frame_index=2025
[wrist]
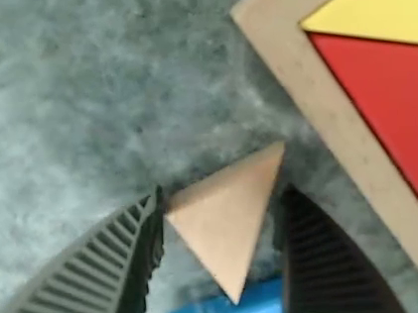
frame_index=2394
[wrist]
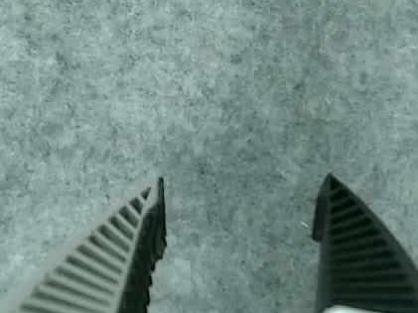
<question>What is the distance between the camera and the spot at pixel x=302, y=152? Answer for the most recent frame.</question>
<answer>6.6 inches</answer>
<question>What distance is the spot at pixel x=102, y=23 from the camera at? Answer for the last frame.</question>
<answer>6.1 inches</answer>
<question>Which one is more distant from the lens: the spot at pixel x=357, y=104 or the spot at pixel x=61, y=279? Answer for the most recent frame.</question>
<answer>the spot at pixel x=357, y=104</answer>
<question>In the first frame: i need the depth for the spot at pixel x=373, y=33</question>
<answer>3.3 inches</answer>
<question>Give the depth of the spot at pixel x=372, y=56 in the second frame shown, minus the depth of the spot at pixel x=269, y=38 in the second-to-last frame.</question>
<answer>3.6 inches</answer>
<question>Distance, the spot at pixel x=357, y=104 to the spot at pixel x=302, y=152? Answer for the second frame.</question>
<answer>1.2 inches</answer>
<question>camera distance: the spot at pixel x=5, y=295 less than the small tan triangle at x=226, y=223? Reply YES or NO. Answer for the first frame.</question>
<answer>NO</answer>
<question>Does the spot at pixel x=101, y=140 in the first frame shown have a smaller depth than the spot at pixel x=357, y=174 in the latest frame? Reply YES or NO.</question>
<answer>YES</answer>
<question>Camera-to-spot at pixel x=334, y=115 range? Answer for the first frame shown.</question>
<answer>3.7 inches</answer>
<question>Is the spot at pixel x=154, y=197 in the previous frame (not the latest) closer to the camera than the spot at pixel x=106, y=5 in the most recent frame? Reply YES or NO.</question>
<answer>YES</answer>
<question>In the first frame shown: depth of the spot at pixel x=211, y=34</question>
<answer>3.5 inches</answer>
